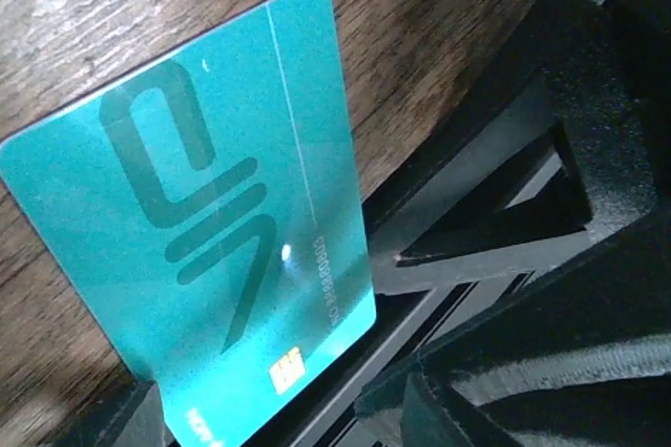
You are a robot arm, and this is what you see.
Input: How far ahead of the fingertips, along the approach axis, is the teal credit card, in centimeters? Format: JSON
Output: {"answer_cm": 0.6}
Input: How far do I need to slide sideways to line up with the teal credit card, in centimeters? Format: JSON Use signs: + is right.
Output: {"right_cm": -1.4}
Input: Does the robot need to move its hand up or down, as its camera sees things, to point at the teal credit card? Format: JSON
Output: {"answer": "up"}
